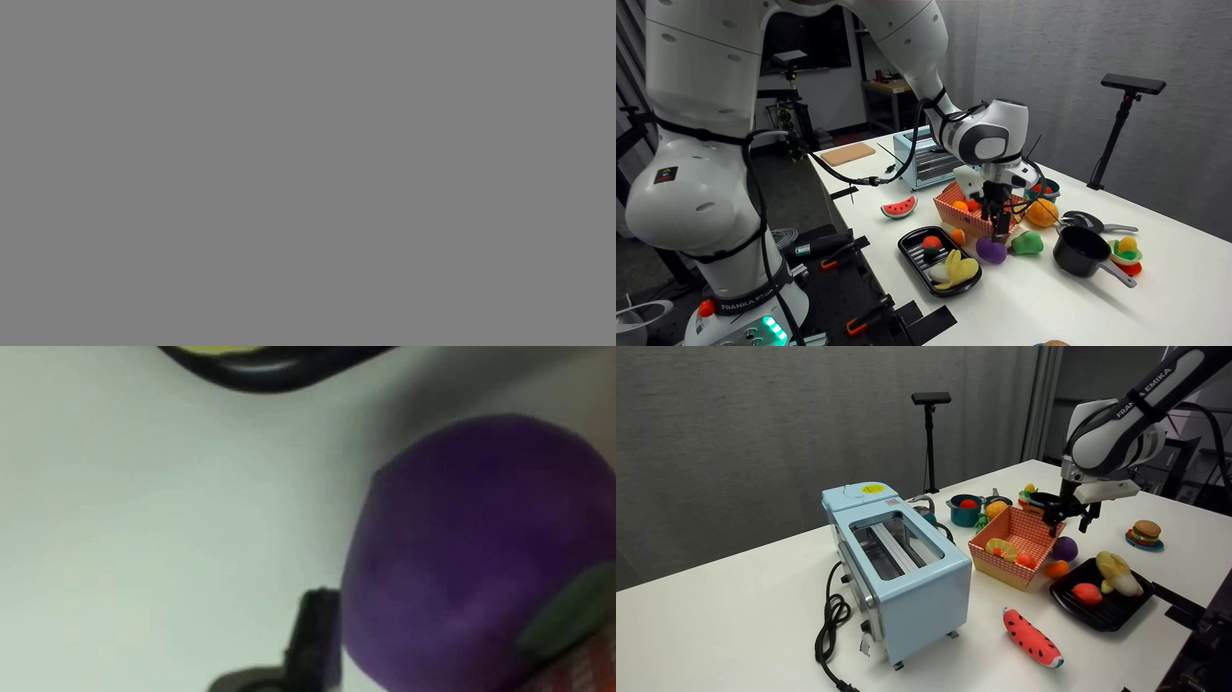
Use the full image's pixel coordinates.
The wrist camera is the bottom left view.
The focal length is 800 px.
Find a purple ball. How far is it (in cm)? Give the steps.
Position in the image: (476, 559)
Endpoints: (355, 528), (611, 598)
Apparent size = √((611 - 355)² + (598 - 528)²) = 265 px
Actual size ≈ 6.5 cm
Depth = focal length · actual size / apparent size = 800 · 6.5 / 265 = 19.6 cm
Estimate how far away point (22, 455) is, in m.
0.248
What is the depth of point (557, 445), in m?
0.196
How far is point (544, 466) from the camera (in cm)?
19.0
